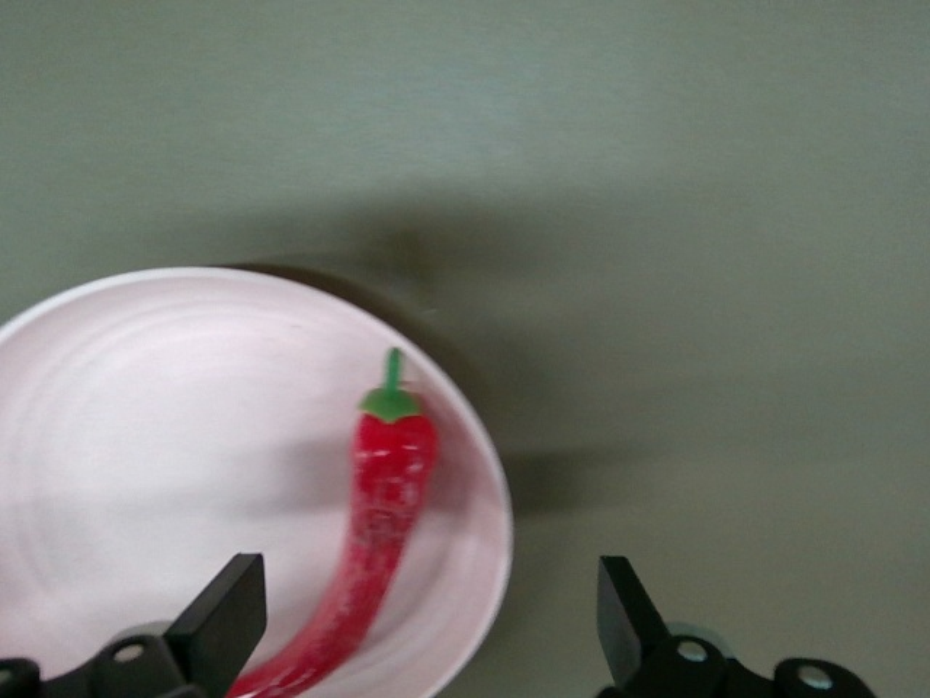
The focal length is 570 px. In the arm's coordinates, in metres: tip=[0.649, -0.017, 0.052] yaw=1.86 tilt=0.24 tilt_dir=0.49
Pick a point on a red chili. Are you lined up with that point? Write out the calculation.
Red chili: at (395, 439)
Spot straight below the gripper: (435, 478)
Gap right in the image ≈ -0.013 m
Gap up in the image ≈ 0.025 m
Image right, in the arm's axes = (cos(yaw), sin(yaw)) = (cos(1.86), sin(1.86)) = (-0.285, 0.958)
Image up, in the arm's axes = (-sin(yaw), cos(yaw)) = (-0.958, -0.285)
Move = gap right * image right + gap up * image up = -0.013 * (-0.285, 0.958) + 0.025 * (-0.958, -0.285) = (-0.020, -0.020) m
Goal = tip + move = (0.649, -0.017) + (-0.020, -0.020) = (0.629, -0.037) m
Distance to move = sqrt((-0.020)^2 + (-0.020)^2) = 0.028 m
Lined up (within 0.02 m)? 0.028 >= 0.02, so no
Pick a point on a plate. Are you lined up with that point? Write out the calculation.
Plate: at (179, 413)
Spot straight below the gripper: (435, 478)
Gap right in the image ≈ -0.092 m
Gap up in the image ≈ 0.028 m
Image right, in the arm's axes = (cos(yaw), sin(yaw)) = (cos(1.86), sin(1.86)) = (-0.285, 0.958)
Image up, in the arm's axes = (-sin(yaw), cos(yaw)) = (-0.958, -0.285)
Move = gap right * image right + gap up * image up = -0.092 * (-0.285, 0.958) + 0.028 * (-0.958, -0.285) = (-0.001, -0.096) m
Goal = tip + move = (0.649, -0.017) + (-0.001, -0.096) = (0.648, -0.113) m
Distance to move = sqrt((-0.001)^2 + (-0.096)^2) = 0.096 m
Lined up (within 0.02 m)? 0.096 >= 0.02, so no
